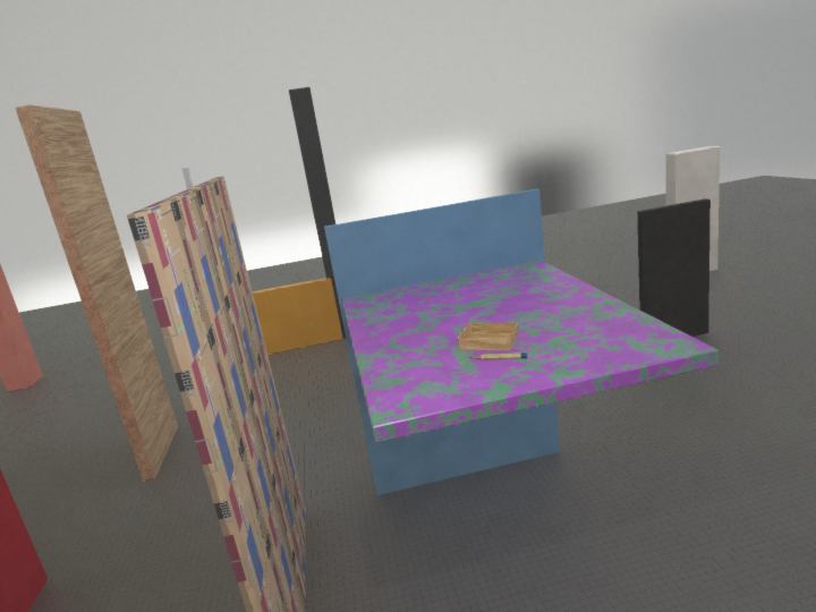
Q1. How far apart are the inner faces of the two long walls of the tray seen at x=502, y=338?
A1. 8.3 cm

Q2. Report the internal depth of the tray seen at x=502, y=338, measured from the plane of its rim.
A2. 2.2 cm

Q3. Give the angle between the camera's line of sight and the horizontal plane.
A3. 18 deg

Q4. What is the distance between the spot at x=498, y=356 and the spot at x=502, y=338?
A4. 10.3 cm

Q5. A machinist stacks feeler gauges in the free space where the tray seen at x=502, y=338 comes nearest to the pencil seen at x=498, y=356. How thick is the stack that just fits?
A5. 3.5 cm

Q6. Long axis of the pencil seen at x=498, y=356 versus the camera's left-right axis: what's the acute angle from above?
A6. 14 deg

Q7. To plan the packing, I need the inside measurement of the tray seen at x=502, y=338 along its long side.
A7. 10.2 cm

